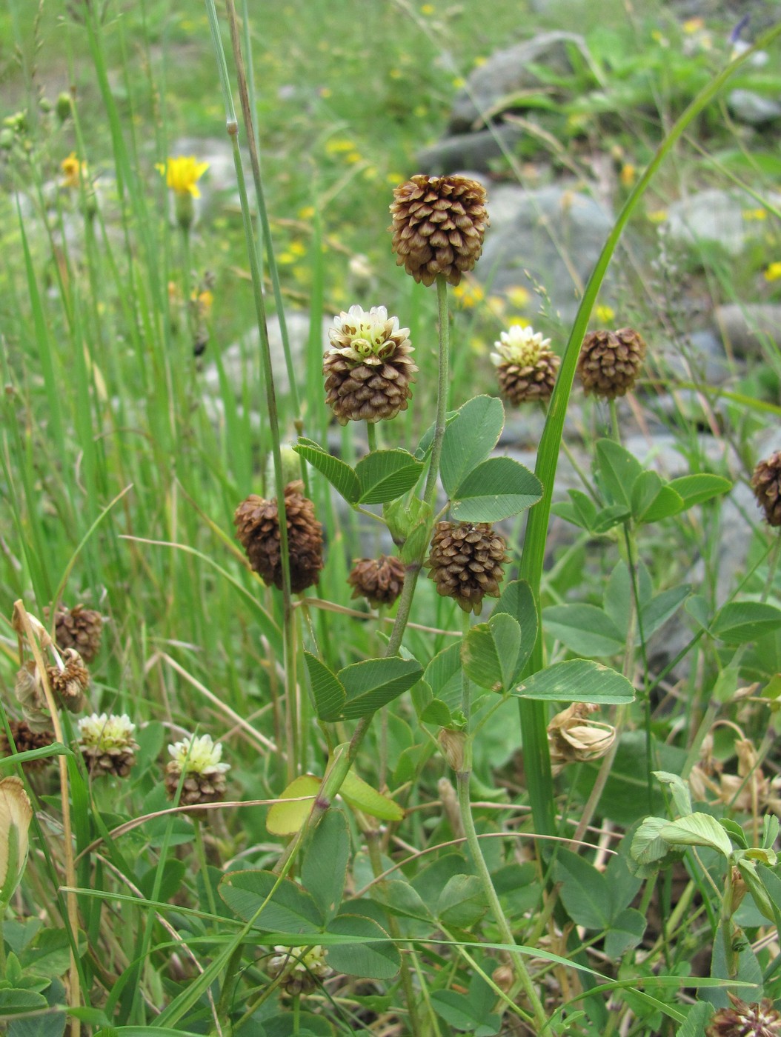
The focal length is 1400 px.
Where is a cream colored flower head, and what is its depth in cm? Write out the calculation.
Pixel: (366, 334)
Endpoints: (329, 335), (409, 333)
Span in the image = sqrt((409 - 329)^2 + (335 - 333)^2) = 80 px
True span ≈ 1.6 cm
Depth = focal length * true span / span in the image = 1400 * 1.6 / 80 = 28.0 cm
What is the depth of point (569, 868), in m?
0.318
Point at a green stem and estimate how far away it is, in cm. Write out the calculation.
Pixel: (440, 390)
Endpoints: (431, 506), (444, 278)
Span in the image = sqrt((444 - 431)^2 + (506 - 278)^2) = 228 px
True span ≈ 4.4 cm
Depth = focal length * true span / span in the image = 1400 * 4.4 / 228 = 27.0 cm
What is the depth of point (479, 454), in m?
0.290
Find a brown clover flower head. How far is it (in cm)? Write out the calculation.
Pixel: (367, 366)
Endpoints: (366, 420), (373, 306)
Span in the image = sqrt((373 - 366)^2 + (420 - 306)^2) = 114 px
True span ≈ 2.3 cm
Depth = focal length * true span / span in the image = 1400 * 2.3 / 114 = 28.2 cm
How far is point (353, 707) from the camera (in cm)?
27.6
